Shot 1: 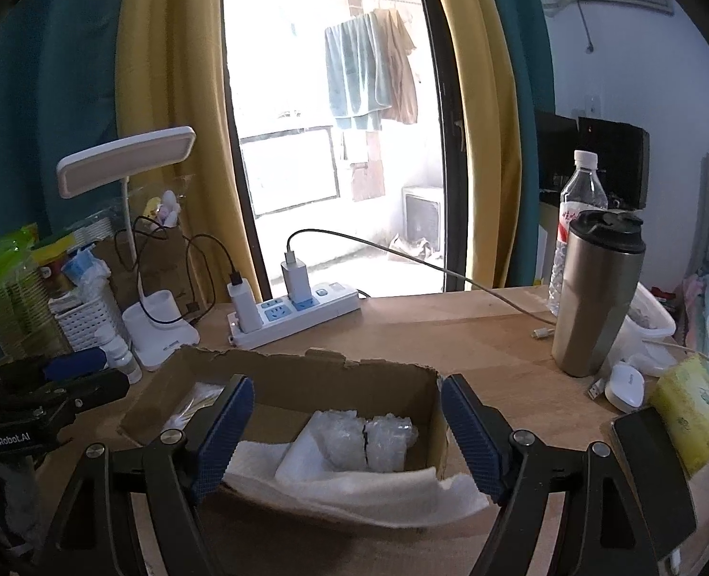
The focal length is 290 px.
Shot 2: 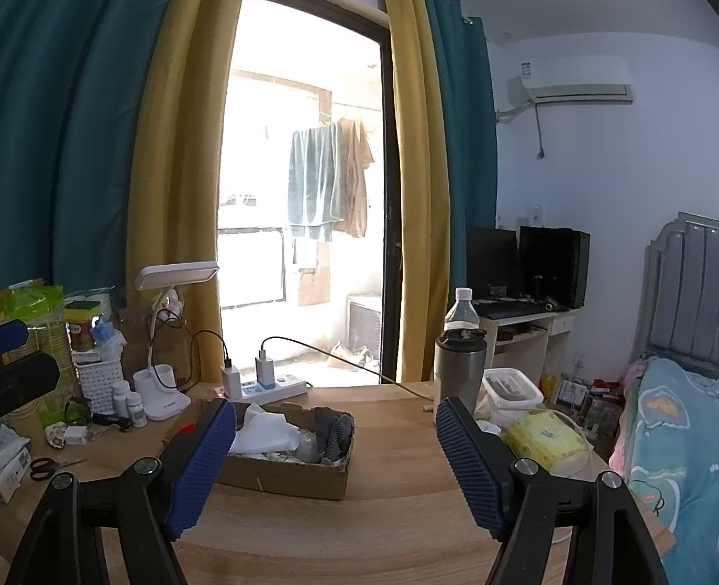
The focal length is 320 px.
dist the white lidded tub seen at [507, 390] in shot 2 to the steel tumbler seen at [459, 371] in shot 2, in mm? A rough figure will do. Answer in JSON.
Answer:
{"result_mm": 194}
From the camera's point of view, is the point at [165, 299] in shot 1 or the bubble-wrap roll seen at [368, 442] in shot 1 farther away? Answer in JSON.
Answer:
{"result": "point at [165, 299] in shot 1"}
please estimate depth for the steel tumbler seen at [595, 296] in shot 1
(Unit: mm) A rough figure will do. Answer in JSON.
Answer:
{"result_mm": 204}
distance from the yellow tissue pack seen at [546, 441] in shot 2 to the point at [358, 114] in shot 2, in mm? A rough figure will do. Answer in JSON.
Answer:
{"result_mm": 1990}
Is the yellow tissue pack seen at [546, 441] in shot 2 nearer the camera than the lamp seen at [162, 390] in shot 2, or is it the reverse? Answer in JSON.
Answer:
{"result": "yellow tissue pack"}
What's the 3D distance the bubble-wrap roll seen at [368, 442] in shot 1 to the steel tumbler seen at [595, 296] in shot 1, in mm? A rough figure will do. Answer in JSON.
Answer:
{"result_mm": 236}
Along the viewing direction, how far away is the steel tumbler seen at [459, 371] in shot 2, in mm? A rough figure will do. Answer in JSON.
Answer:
{"result_mm": 484}
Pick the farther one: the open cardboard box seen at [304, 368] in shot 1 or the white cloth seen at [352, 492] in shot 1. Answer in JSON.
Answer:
{"result": "open cardboard box"}
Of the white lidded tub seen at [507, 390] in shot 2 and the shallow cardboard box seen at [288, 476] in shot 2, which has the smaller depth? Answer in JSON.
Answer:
{"result": "shallow cardboard box"}
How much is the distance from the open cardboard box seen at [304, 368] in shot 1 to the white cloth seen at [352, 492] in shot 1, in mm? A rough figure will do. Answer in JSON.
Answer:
{"result_mm": 129}
